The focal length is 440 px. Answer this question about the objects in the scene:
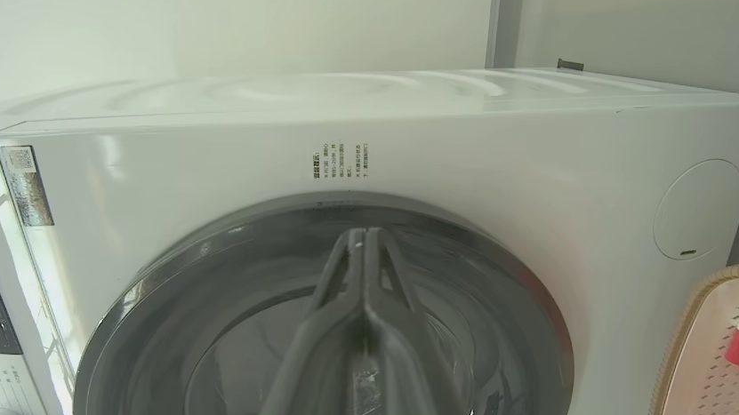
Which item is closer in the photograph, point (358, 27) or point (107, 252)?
point (107, 252)

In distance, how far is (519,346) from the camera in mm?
436

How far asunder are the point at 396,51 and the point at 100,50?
0.651m

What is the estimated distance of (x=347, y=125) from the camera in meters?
0.391

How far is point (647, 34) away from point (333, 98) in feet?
1.660

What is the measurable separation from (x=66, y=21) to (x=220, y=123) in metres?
0.838

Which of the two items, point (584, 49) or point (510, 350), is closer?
point (510, 350)

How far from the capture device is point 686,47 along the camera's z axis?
1.912ft

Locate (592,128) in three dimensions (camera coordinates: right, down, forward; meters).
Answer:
(0.214, -0.076, 0.420)

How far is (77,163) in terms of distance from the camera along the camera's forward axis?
1.228 ft

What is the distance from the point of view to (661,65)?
2.069ft

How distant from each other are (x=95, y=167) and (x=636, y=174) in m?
0.505

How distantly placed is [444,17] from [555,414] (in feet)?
2.877

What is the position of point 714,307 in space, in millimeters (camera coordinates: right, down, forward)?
(336, 97, 408)

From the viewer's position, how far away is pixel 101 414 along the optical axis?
1.337ft

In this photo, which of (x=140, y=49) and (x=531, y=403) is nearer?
(x=531, y=403)

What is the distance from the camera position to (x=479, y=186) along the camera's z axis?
42.1 centimetres

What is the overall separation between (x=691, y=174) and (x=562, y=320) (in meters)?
0.205

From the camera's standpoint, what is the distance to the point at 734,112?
1.449 feet

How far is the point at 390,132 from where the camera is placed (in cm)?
39.7

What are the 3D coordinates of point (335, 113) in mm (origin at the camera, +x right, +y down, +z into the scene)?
(-31, -85, 404)
